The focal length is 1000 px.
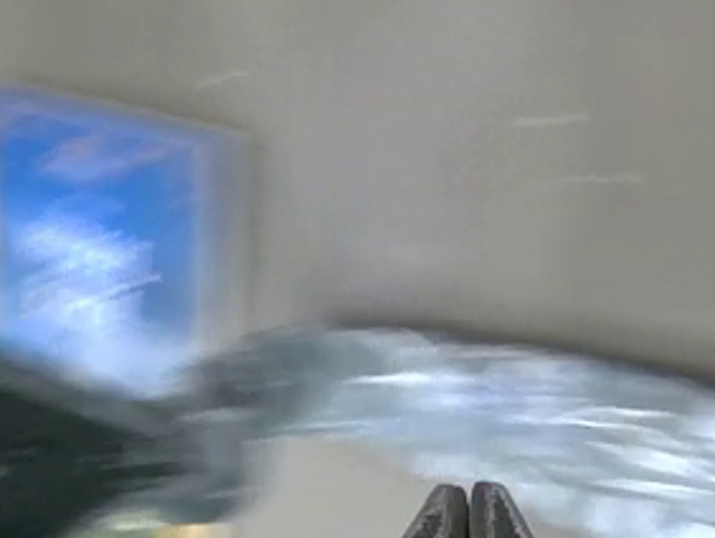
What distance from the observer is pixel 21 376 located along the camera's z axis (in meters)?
0.217

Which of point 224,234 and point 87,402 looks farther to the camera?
point 224,234

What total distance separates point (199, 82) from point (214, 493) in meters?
0.153

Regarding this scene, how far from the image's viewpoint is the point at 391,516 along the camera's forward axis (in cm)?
30.5

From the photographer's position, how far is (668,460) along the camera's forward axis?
224mm

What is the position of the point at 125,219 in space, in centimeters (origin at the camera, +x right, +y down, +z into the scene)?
(-8.0, -1.6, 36.6)

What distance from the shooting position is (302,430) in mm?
324

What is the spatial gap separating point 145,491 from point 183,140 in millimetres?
139

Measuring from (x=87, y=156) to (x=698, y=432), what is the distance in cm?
24.8

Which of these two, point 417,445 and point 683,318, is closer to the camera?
point 683,318

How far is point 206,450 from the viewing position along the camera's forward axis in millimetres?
247

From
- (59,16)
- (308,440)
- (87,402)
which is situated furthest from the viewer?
(59,16)

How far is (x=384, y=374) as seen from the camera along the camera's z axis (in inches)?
11.82

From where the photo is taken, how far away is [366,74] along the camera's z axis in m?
0.297

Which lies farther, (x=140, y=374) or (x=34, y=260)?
(x=34, y=260)

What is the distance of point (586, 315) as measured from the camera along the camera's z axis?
0.252 metres

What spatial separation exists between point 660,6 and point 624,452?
4.19 inches

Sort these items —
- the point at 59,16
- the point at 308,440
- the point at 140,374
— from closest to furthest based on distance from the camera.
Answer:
the point at 308,440 < the point at 140,374 < the point at 59,16

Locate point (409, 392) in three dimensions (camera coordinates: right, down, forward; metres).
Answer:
(0.016, 0.037, 0.294)

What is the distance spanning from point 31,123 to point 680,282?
0.874 feet

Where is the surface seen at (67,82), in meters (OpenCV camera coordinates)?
(-0.107, -0.069, 0.399)

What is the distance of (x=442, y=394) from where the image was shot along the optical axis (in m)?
0.285

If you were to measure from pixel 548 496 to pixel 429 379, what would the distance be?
1.96 inches
